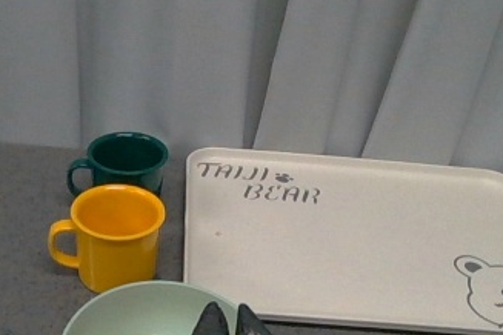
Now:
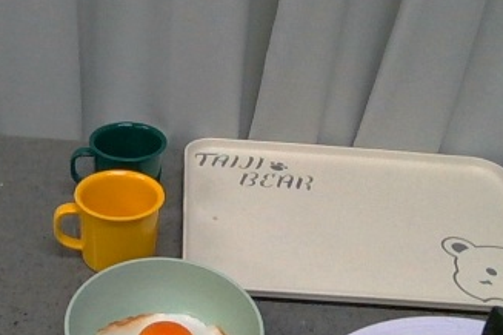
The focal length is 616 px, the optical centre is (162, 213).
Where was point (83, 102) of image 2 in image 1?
[82, 108]
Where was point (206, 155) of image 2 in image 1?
[209, 166]
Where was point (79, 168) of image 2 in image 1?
[76, 179]
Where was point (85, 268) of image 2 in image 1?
[81, 287]
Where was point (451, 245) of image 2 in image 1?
[464, 264]
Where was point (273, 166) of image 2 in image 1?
[278, 178]
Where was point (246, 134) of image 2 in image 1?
[251, 143]
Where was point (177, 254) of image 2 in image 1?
[178, 273]
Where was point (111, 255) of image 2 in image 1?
[109, 276]
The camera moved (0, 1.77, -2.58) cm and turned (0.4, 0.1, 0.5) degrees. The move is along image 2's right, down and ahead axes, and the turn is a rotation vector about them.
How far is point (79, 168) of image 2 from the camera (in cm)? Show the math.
Match in image 1: (76, 179)
Lens distortion: small
Without the rotation = (76, 179) rotated by (-0.4, -0.1, -0.5) degrees = (75, 184)
Shift in y = 184 - 168 = 16 px
Pixels from centre = 184 - 213 = -29 px
Depth = (focal length * move down - pixels from centre * move ahead) / shift = (616 * 1.77 - (-29) * (-2.58)) / 16 = (1090.32 - 74.82) / 16 = 1015.5 / 16 = 63.5 cm
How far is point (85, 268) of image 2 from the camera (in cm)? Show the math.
Match in image 1: (81, 287)
Lens distortion: small
Without the rotation = (81, 287) rotated by (-0.4, -0.1, -0.5) degrees = (81, 292)
Shift in y = 292 - 268 = 24 px
Pixels from centre = 292 - 213 = 79 px
Depth = (focal length * move down - pixels from centre * move ahead) / shift = (616 * 1.77 - 79 * (-2.58)) / 24 = (1090.32 - (-203.82)) / 24 = 1294.14 / 24 = 53.9 cm
